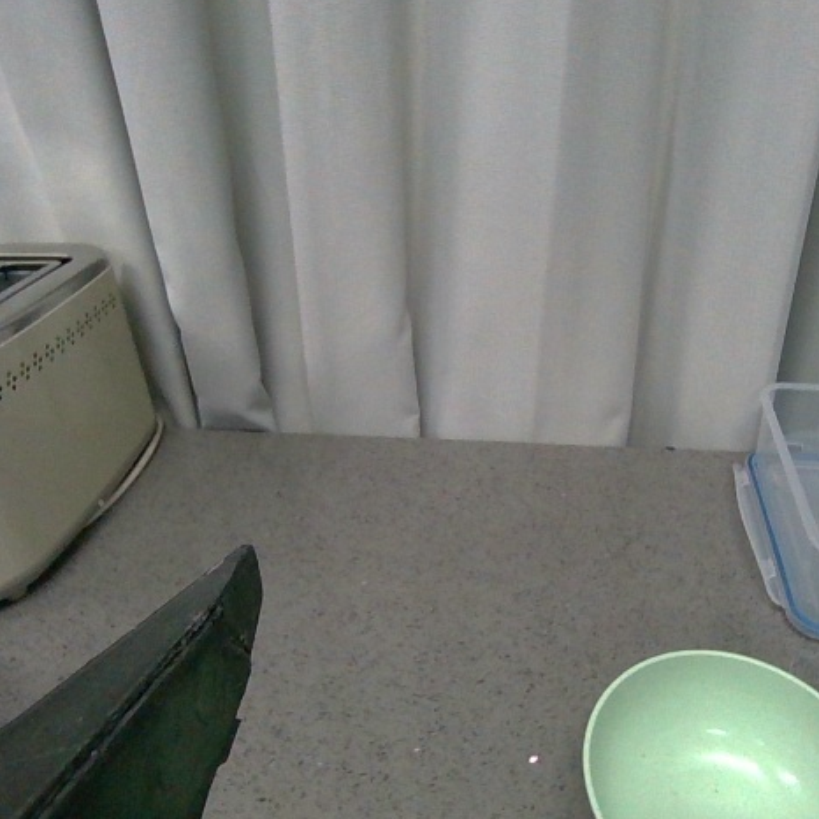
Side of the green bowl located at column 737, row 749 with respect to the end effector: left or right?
right

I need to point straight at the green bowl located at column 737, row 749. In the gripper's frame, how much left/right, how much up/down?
right: 5.1 inches; down: 10.6 inches

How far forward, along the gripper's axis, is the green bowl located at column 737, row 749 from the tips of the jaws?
5.9 inches

